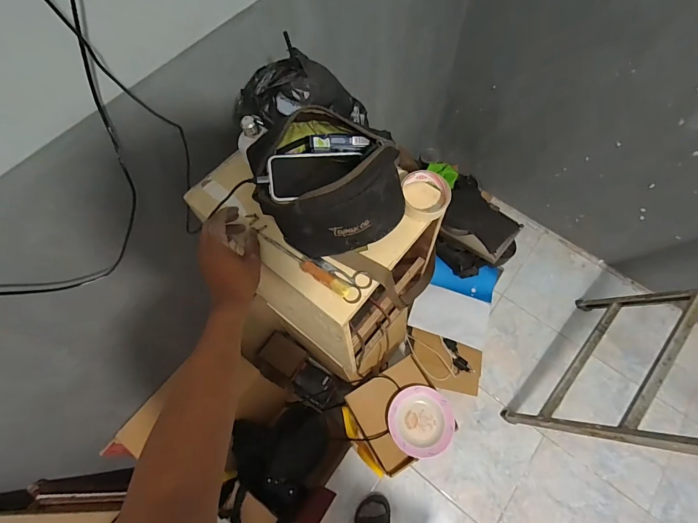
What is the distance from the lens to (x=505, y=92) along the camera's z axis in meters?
1.325

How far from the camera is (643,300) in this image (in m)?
1.235

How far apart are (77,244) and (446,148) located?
4.885 ft

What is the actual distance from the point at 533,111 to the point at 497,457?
1.253 m

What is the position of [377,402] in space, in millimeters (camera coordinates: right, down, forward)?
(91, 441, 1118)

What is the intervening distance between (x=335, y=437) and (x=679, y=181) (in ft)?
4.476

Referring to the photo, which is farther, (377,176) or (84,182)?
(84,182)

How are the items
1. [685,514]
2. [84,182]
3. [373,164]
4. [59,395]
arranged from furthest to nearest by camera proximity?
[685,514] > [59,395] > [84,182] > [373,164]

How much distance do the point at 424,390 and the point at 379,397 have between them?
0.462 feet

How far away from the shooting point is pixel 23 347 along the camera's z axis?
26.99 inches

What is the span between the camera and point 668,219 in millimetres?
1261

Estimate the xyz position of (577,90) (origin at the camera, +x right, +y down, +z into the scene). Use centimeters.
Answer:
(73.9, -55.0, 115.7)

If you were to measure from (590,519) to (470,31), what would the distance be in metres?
1.702

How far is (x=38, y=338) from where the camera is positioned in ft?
2.322

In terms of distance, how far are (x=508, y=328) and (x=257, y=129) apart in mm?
1303

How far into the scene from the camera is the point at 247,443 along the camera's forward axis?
41.42 inches

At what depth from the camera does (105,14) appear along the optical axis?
0.456 meters

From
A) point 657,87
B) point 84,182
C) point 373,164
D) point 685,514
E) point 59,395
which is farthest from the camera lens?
point 685,514

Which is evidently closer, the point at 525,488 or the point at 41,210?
the point at 41,210

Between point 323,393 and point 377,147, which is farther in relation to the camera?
point 323,393

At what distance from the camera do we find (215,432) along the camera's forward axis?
376 millimetres

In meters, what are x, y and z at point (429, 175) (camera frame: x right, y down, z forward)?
(0.134, -0.143, 0.600)

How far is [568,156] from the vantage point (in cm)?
135.0
